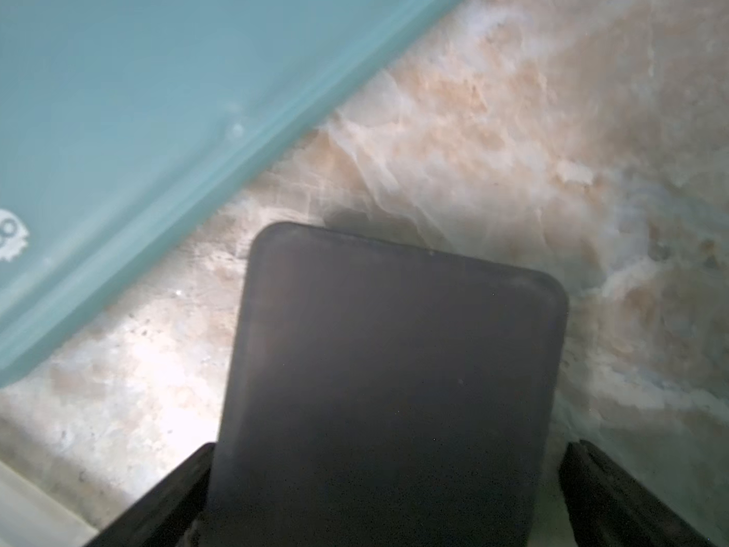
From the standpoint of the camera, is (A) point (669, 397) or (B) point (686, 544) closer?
(B) point (686, 544)

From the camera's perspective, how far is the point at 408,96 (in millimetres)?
96

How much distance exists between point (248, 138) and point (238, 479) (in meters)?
0.07

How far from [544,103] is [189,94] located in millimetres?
93

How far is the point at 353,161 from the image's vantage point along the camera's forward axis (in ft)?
0.32

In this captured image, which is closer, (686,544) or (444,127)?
(686,544)

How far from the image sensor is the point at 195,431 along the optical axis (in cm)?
10.4

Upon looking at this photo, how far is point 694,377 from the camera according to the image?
9.2cm

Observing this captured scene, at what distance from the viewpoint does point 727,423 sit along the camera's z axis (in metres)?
0.09

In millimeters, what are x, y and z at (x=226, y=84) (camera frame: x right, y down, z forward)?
(-33, -43, 86)

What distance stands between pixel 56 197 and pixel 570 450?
0.478 feet

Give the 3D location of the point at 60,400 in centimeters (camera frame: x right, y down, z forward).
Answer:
(-8.5, 3.3, 10.5)

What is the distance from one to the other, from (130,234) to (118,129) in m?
0.02

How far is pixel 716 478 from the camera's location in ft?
0.30

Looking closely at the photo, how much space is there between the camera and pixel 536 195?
9.5 cm

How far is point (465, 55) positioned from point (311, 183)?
0.179 feet

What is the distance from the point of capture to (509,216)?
0.312 feet

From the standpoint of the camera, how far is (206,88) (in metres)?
0.09

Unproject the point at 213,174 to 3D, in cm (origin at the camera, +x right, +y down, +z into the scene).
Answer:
(-3.7, -2.3, 8.8)

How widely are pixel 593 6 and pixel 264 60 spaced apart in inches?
3.61
